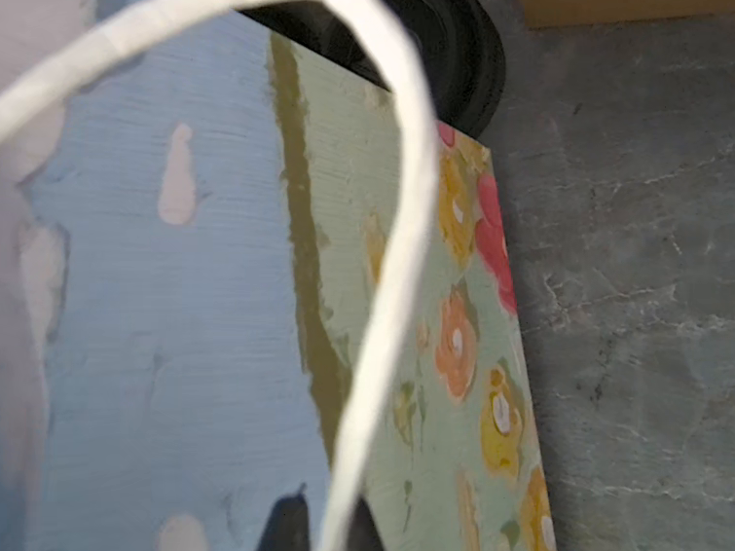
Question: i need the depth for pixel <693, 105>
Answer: Approximately 28.2 centimetres.

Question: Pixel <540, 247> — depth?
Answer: Approximately 30.2 centimetres.

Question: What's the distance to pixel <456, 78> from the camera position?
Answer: Approximately 28.8 centimetres.

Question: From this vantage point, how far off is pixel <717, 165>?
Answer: Approximately 27.9 centimetres.

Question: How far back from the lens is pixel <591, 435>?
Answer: Approximately 29.2 centimetres.

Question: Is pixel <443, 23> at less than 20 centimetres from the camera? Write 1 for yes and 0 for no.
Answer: 0

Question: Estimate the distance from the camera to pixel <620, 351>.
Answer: Approximately 28.9 centimetres.

